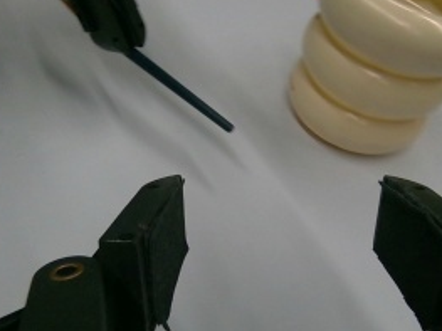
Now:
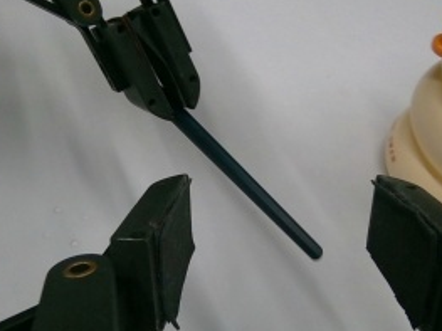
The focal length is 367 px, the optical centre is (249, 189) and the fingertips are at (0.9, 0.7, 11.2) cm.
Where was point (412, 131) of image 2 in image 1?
[305, 67]
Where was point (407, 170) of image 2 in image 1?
[304, 98]
